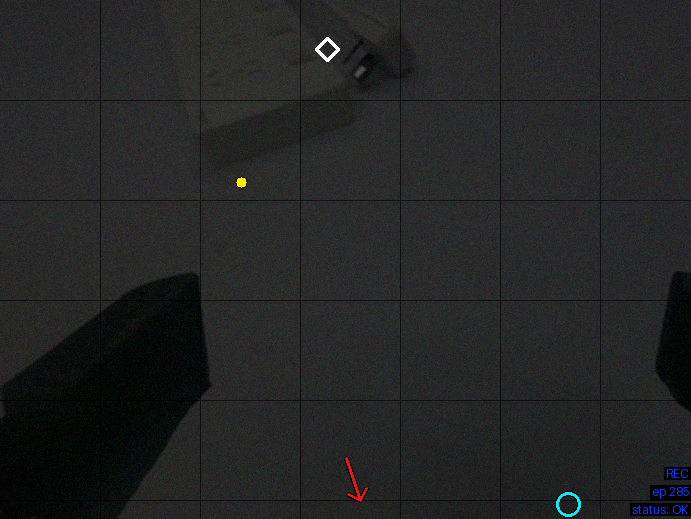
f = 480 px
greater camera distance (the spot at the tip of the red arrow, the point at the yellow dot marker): the point at the yellow dot marker
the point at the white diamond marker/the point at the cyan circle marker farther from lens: the point at the white diamond marker
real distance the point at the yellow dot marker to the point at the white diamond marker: 14.1 cm
